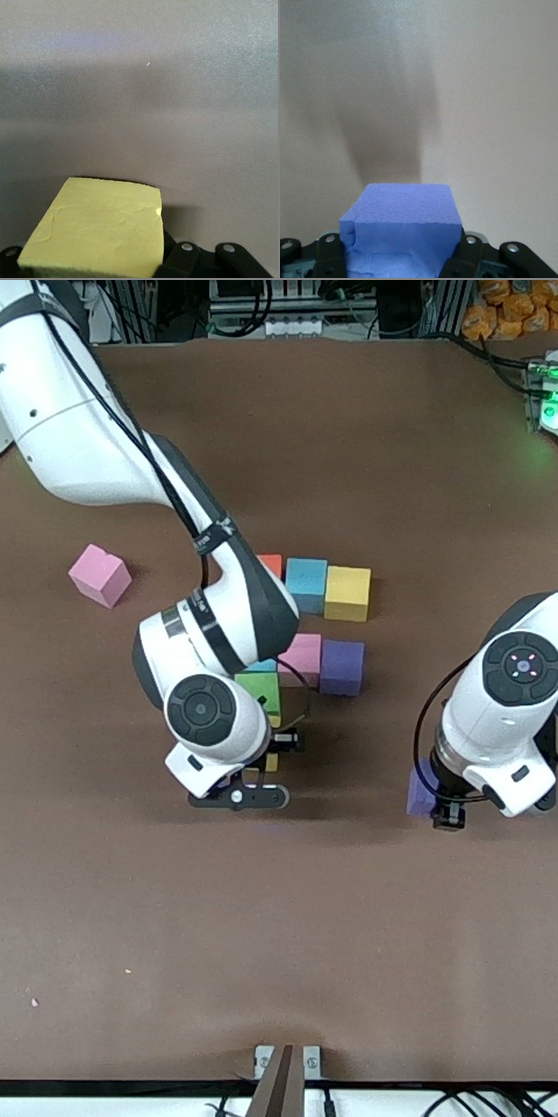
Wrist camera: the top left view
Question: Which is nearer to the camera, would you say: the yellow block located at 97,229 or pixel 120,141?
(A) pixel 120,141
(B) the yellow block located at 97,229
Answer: B

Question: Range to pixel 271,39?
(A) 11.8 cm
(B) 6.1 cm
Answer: A

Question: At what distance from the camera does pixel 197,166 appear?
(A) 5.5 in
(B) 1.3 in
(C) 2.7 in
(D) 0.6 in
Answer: A

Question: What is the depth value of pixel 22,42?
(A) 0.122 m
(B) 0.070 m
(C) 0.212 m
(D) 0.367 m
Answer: A

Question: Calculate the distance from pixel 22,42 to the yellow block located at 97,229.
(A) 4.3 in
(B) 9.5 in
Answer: A

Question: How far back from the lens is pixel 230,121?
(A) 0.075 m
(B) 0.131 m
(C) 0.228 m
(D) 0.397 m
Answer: B

